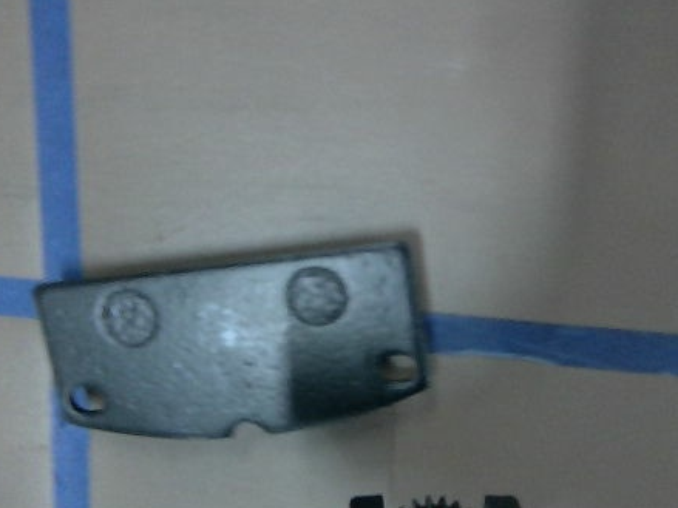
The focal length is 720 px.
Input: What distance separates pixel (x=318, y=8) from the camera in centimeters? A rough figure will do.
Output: 16 cm.
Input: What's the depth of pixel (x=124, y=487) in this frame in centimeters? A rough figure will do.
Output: Approximately 19 cm.
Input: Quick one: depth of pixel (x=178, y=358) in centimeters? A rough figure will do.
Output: Somewhere near 17 cm.
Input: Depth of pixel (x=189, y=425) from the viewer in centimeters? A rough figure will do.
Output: That's 17 cm.
